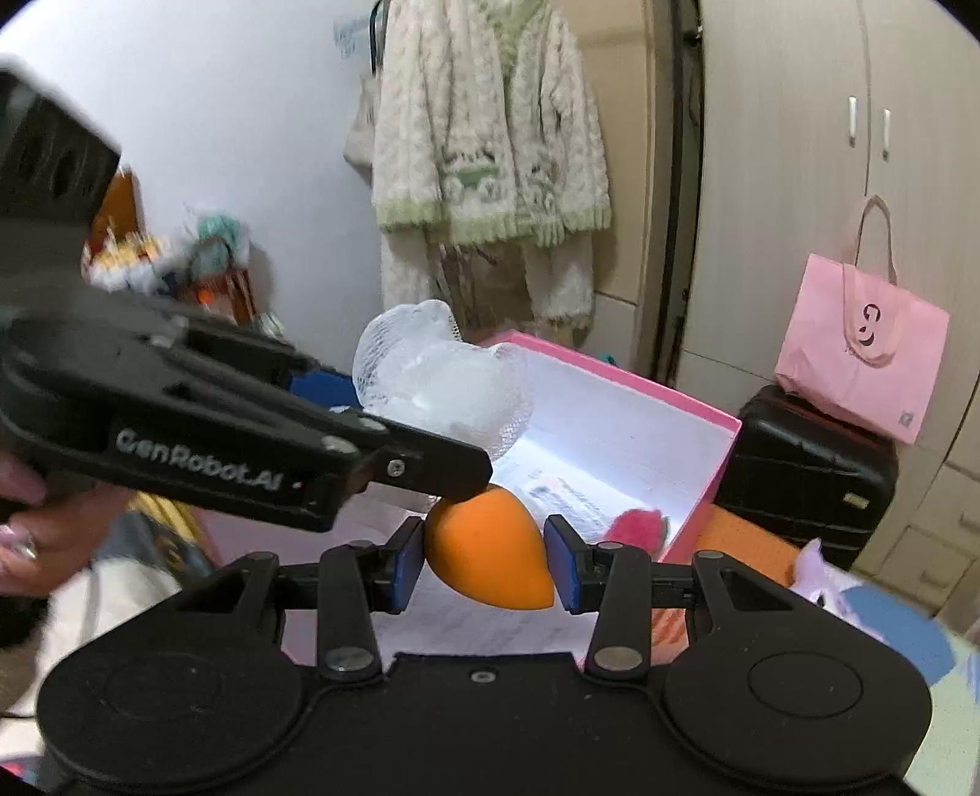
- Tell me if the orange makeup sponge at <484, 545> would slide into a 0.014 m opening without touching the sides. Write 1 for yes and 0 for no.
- 0
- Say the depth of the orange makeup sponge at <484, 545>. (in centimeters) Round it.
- I'd say 13 cm.
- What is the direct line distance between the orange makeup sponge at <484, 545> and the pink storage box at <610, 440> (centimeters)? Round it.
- Close to 25 cm.
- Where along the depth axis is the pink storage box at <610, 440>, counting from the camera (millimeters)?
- The pink storage box at <610, 440> sits about 358 mm away.
